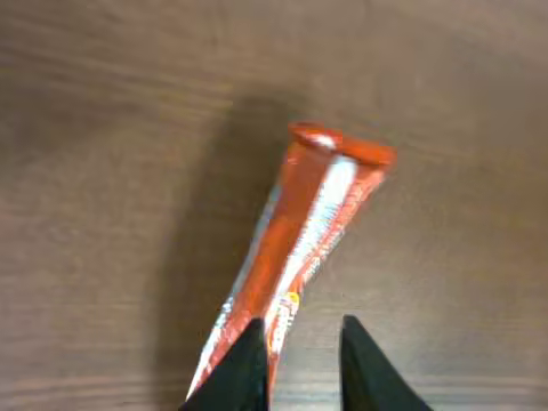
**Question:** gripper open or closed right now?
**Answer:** It's open, with a gap between the two fingers.

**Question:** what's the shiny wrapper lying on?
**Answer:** a brown wood-look surface

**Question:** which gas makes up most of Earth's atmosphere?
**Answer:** nitrogen

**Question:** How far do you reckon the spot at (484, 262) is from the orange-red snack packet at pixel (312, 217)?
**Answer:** About 0.14 m.

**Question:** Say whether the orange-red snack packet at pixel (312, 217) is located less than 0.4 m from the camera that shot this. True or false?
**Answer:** True.

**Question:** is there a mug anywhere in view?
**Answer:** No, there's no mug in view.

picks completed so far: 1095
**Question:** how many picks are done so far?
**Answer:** 1095 picks

